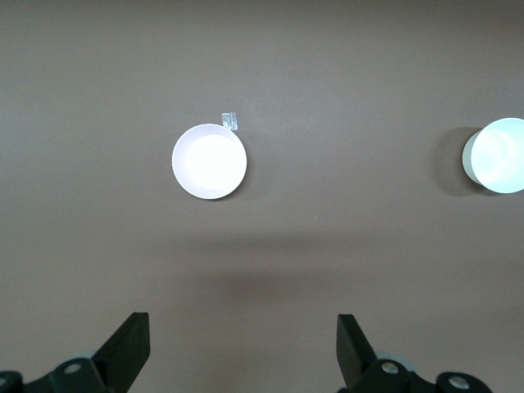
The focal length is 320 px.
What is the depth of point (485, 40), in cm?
51.8
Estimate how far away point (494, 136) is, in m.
0.52
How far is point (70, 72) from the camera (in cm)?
53.8
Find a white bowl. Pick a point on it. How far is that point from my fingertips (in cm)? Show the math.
Where the fingertips would meet: at (244, 320), depth ~ 16.4 cm
White bowl: at (208, 160), depth ~ 54.8 cm
Ahead = object depth - fingertip depth = 54.8 - 16.4 = 38.4 cm
Right of the fingertips ~ -8.7 cm
Down from the fingertips ~ -13.1 cm
Total distance = sqrt(ahead**2 + right**2 + down**2) = sqrt(38.4**2 + (-8.7)**2 + (-13.1)**2) = 41.5 cm
